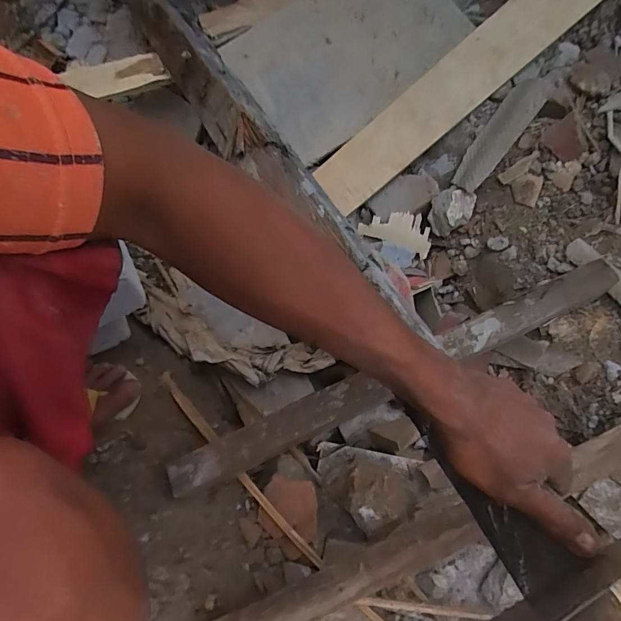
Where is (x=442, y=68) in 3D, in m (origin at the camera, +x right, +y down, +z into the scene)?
(0.230, -0.423, 0.752)

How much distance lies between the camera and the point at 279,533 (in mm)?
545

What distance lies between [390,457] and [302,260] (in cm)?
44.7

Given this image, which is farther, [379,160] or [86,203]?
[379,160]

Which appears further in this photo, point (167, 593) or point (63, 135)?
point (167, 593)

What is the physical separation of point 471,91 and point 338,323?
687 millimetres

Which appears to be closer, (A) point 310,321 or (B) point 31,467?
(B) point 31,467

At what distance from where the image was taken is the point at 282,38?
0.788m

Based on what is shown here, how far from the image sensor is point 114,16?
0.825 m

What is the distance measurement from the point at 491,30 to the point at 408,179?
0.300 m

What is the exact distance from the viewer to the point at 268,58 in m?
0.760

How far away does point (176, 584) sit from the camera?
1.552ft

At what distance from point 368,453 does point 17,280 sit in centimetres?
50.8

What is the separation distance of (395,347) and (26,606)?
0.202 meters

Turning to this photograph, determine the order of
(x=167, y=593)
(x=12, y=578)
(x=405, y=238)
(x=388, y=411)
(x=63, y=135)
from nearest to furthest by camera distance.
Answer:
1. (x=12, y=578)
2. (x=63, y=135)
3. (x=167, y=593)
4. (x=388, y=411)
5. (x=405, y=238)

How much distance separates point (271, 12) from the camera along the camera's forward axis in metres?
0.811

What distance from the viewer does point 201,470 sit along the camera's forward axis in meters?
0.482

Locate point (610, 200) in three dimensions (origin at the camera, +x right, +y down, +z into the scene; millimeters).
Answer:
(434, -159, 623)

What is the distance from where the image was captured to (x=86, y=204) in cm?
18.0

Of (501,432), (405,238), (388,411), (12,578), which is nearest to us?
(12,578)

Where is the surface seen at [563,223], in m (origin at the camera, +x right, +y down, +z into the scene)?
(0.377, -0.129, 0.642)

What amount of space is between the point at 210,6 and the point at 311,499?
85.5cm

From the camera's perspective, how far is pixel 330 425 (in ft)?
1.638
